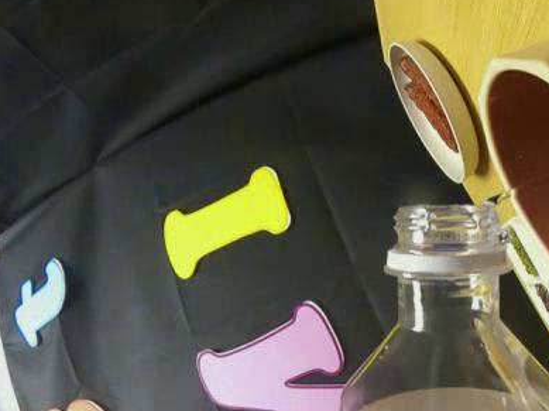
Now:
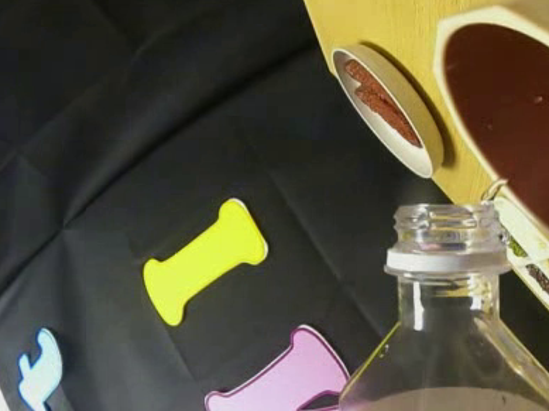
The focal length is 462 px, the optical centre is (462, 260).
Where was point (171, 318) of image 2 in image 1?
[182, 271]
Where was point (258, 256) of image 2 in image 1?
[280, 226]
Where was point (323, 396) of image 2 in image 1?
[315, 373]
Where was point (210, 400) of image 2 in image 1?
[203, 358]
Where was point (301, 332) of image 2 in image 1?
[305, 307]
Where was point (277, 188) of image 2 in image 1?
[310, 164]
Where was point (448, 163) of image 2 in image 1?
[480, 171]
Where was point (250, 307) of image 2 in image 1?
[261, 274]
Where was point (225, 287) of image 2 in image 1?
[241, 250]
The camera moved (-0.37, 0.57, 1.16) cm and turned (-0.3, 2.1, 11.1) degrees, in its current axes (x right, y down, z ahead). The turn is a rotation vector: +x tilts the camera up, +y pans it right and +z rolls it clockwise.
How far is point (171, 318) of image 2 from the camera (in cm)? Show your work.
In image 1: (182, 271)
Lens distortion: too large to triangulate
Depth by eye ≈ 79.4 cm
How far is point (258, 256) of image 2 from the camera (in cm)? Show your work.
In image 1: (280, 226)
Lens distortion: too large to triangulate
Depth by eye ≈ 81.1 cm
